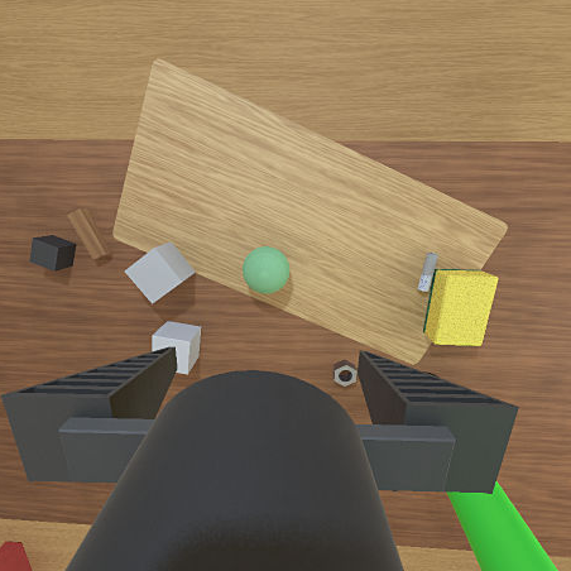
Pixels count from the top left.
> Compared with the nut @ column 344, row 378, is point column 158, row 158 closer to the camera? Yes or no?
Yes.
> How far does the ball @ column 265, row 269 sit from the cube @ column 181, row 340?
154 millimetres.
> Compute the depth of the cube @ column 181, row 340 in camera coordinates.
396 millimetres.
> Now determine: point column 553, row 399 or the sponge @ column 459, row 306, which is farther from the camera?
Point column 553, row 399.
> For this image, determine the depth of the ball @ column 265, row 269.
357 millimetres.
